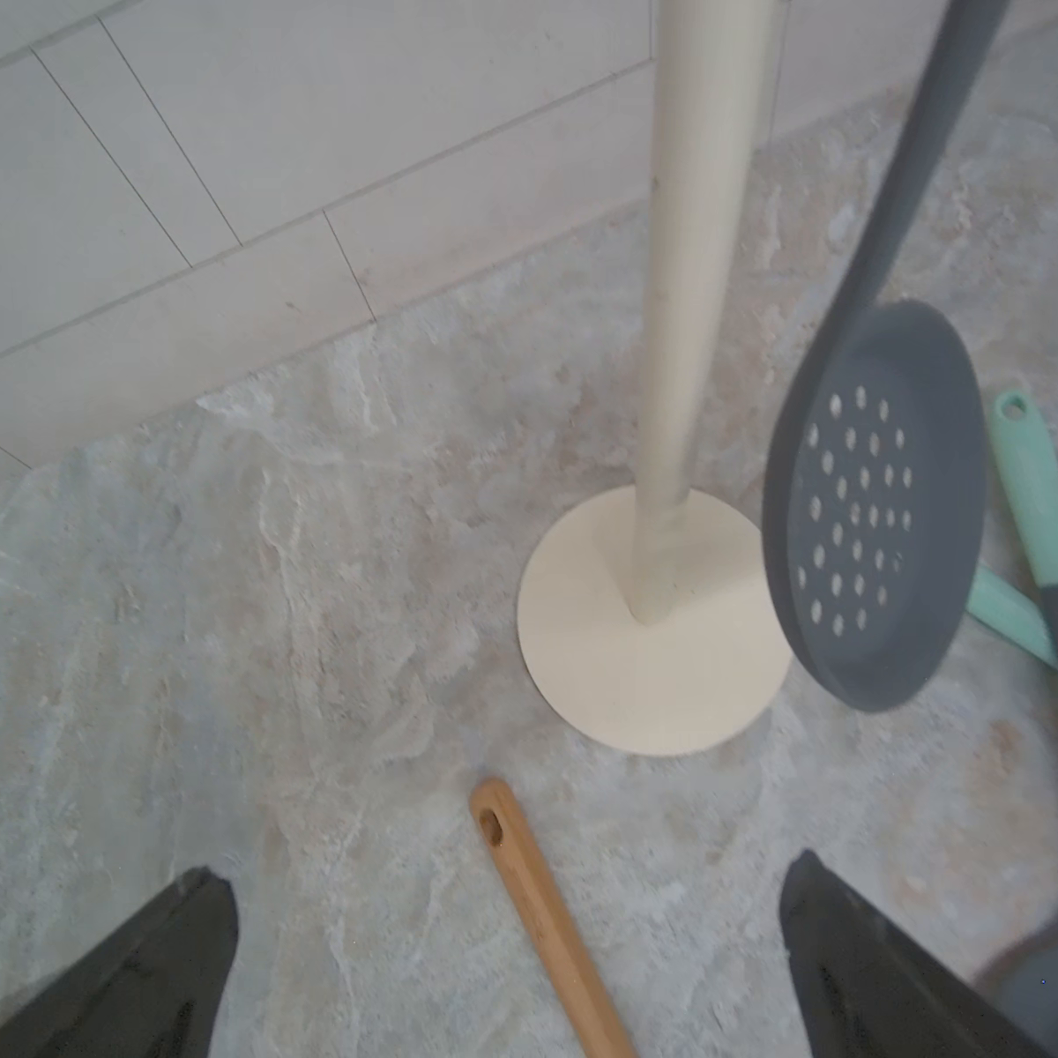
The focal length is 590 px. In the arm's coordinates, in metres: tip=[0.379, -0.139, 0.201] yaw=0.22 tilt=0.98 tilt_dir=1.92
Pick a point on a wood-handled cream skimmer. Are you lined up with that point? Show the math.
Wood-handled cream skimmer: at (537, 879)
Spot straight below the gripper: (598, 892)
Error right in the picture: about -0.024 m
Error up in the picture: about 0.004 m
Picture right, in the arm's axes = (cos(yaw), sin(yaw)) = (cos(0.22), sin(0.22)) = (0.976, 0.218)
Picture up, in the arm's axes = (-sin(yaw), cos(yaw)) = (-0.218, 0.976)
Move = error right * picture right + error up * picture up = -0.024 * (0.976, 0.218) + 0.004 * (-0.218, 0.976) = (-0.024, -0.001) m
Goal = tip + move = (0.379, -0.139) + (-0.024, -0.001) = (0.355, -0.140) m
Distance to move = sqrt((-0.024)^2 + (-0.001)^2) = 0.024 m
Lined up (within 0.02 m)? 0.024 >= 0.02, so no
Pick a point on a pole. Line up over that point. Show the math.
Pole: at (687, 275)
Spot straight below the gripper: (598, 892)
Error right in the picture: about 0.043 m
Error up in the picture: about 0.112 m
Picture right, in the arm's axes = (cos(yaw), sin(yaw)) = (cos(0.22), sin(0.22)) = (0.976, 0.218)
Picture up, in the arm's axes = (-sin(yaw), cos(yaw)) = (-0.218, 0.976)
Move = error right * picture right + error up * picture up = 0.043 * (0.976, 0.218) + 0.112 * (-0.218, 0.976) = (0.018, 0.119) m
Goal = tip + move = (0.379, -0.139) + (0.018, 0.119) = (0.397, -0.020) m
Distance to move = sqrt(0.018^2 + 0.119^2) = 0.120 m
Lined up before moving (within 0.02 m)? 0.120 >= 0.02, so no
